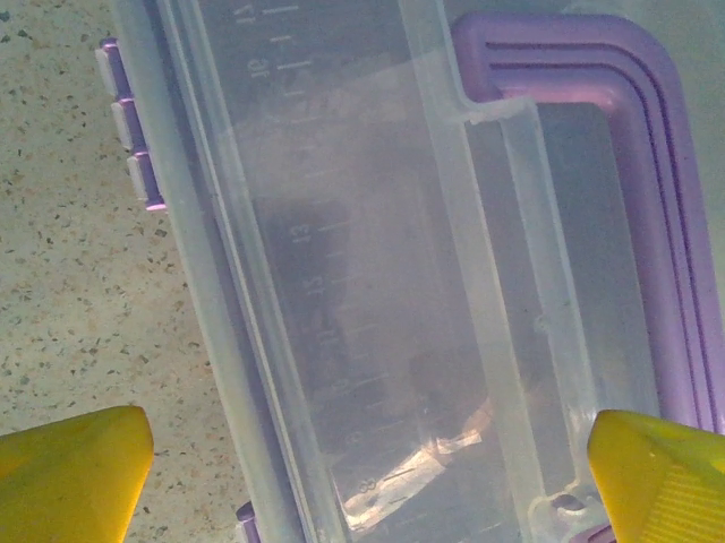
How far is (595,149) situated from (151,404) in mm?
250

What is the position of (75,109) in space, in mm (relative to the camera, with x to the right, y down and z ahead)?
(-121, -68, 185)

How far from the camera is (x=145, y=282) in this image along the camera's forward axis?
193 millimetres

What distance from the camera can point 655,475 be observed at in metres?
0.07

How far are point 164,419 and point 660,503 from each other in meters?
0.19

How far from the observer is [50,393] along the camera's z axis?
0.19m

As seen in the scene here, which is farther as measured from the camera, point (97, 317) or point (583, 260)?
point (583, 260)

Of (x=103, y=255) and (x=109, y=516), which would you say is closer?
(x=109, y=516)

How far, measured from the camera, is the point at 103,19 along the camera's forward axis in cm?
18.5

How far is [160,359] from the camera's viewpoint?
0.20 m

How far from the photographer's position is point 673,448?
0.07 meters

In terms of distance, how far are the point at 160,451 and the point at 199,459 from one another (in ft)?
0.06

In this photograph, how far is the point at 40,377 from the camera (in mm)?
186

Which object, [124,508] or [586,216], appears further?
[586,216]

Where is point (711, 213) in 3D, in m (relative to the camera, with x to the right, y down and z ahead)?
(0.202, -0.033, 0.253)

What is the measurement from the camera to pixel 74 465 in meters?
0.07
